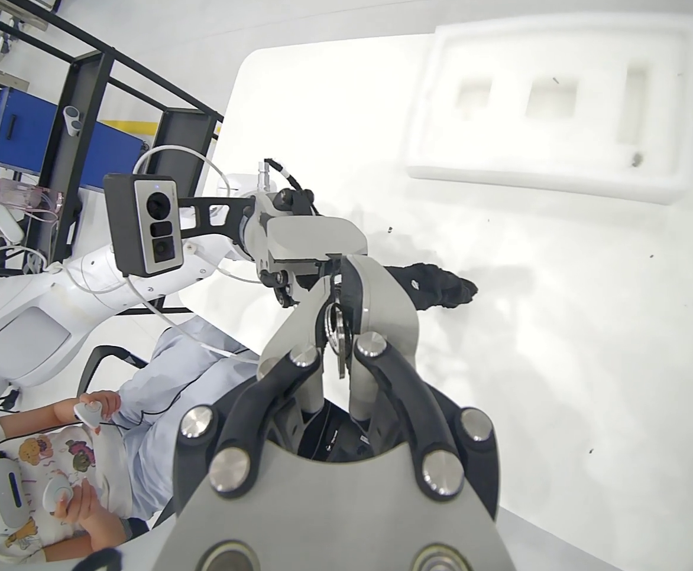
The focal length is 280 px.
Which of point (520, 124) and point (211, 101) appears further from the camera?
point (211, 101)

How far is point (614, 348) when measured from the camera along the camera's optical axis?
0.985 feet

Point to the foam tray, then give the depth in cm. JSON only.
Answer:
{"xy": [557, 173], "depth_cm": 30.3}

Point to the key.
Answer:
(337, 336)

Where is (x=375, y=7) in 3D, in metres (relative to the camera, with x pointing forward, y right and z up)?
(1.100, 0.122, 1.181)

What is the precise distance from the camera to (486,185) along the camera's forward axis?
14.55 inches

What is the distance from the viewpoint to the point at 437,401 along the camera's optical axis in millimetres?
77

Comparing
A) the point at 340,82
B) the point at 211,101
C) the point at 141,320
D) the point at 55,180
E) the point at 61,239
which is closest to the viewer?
the point at 340,82

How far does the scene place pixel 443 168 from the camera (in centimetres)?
36.1

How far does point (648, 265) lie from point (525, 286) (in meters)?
0.128

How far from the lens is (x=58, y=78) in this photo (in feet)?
8.236

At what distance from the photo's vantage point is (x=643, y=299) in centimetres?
28.9

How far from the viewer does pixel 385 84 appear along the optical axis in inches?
17.30

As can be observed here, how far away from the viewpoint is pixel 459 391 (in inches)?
14.83

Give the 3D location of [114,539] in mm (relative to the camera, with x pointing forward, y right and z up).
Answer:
(642, -570, -627)

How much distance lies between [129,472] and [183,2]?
2.825 metres

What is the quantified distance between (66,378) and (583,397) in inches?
131.86

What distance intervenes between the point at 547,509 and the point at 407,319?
40.9 centimetres

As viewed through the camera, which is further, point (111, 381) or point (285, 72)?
point (111, 381)
